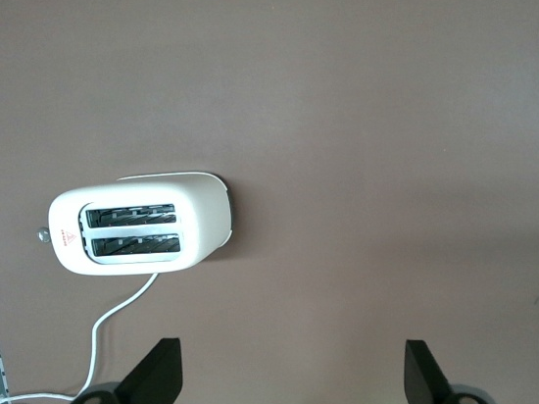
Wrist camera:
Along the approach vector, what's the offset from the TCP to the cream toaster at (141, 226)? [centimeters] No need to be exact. 38 cm
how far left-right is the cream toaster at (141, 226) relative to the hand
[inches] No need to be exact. Left: 9 in
